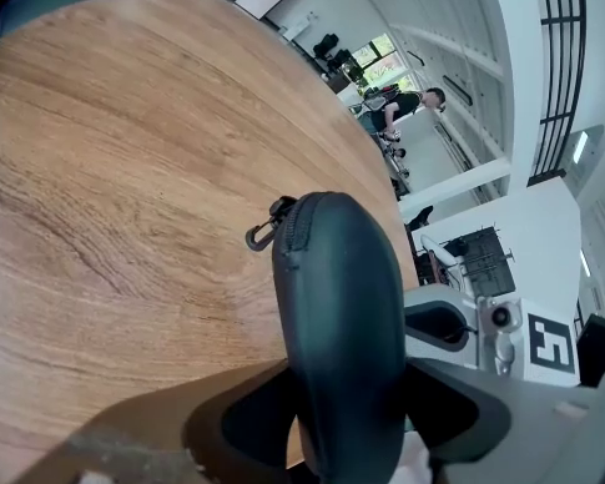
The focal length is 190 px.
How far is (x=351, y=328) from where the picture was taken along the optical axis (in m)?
0.083

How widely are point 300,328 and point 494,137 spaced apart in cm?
413.5

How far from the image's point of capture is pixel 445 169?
3160 millimetres

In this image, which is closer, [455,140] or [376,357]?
[376,357]

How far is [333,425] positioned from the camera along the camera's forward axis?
68 millimetres

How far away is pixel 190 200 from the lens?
0.517ft

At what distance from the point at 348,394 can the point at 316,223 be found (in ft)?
0.288

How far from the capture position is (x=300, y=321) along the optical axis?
8.8 centimetres

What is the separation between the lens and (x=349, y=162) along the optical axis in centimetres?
45.2

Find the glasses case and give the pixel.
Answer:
(336, 302)

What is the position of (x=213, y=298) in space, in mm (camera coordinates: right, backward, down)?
(-69, -140, 42)

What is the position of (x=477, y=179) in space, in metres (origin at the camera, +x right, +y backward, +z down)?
(2.574, -2.077, -1.069)

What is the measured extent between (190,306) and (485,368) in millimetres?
233

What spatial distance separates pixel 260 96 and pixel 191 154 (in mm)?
200

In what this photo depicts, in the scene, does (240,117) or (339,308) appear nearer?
(339,308)

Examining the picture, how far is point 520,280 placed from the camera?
56.94 inches

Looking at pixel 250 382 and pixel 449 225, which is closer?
pixel 250 382

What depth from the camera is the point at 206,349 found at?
0.120 m
